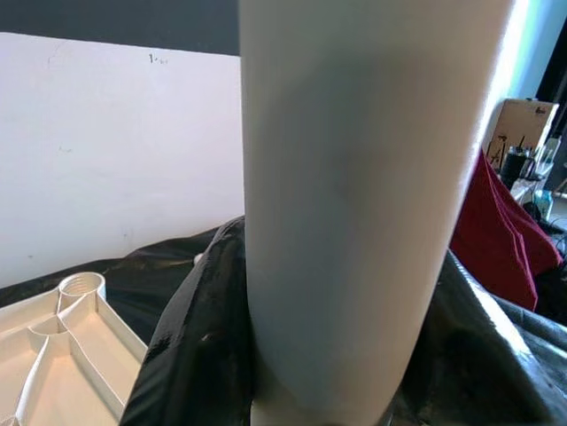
* **point-to-point distance pixel (97, 112)–the threaded leg socket @ (79, 287) (m):** 0.287
* **the threaded leg socket @ (79, 287) observed depth (m):** 0.547
* **distance camera to pixel (362, 313) (m):** 0.054
